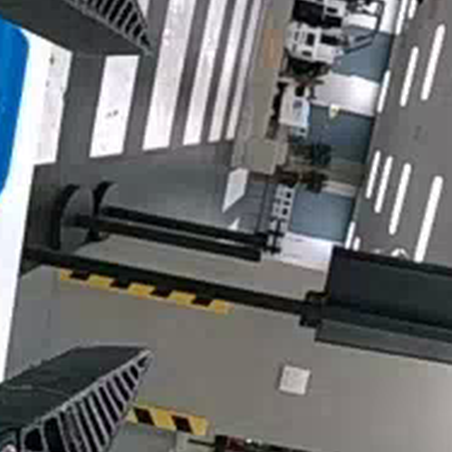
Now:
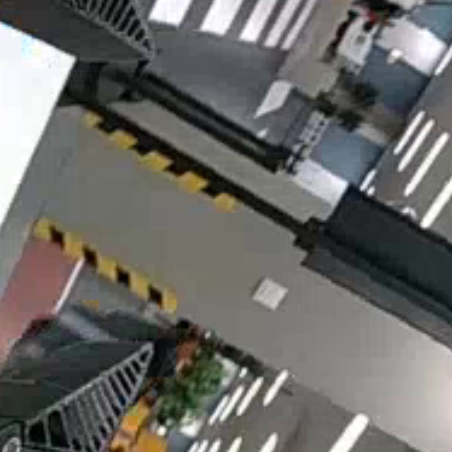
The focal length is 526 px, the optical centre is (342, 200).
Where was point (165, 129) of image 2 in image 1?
[138, 256]
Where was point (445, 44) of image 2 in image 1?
[377, 82]
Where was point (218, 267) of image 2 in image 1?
[235, 371]
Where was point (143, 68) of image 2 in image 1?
[101, 204]
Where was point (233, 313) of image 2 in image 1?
[265, 411]
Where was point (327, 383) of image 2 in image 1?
[382, 449]
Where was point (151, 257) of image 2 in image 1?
[165, 386]
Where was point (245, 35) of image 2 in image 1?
[187, 139]
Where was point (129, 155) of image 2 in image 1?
[111, 294]
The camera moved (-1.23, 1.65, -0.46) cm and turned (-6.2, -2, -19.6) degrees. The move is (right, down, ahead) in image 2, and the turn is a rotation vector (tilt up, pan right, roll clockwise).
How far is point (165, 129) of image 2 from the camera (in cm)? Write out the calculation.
Match in image 1: (138, 256)
Lens distortion: small
With the camera's turn undone = (138, 256) rotated by (6.2, 2, 19.6) degrees = (161, 132)
Parallax in x = 161 − 165 = -4 px, too small to triangulate
Estimated depth ≈ 253.6 cm
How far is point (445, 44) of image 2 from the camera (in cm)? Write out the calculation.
Match in image 1: (377, 82)
Lens distortion: small
With the camera's turn undone = (377, 82) rotated by (6.2, 2, 19.6) degrees = (445, 44)
Parallax in x = 445 − 445 = 0 px, too small to triangulate
Estimated depth ≈ 937.3 cm
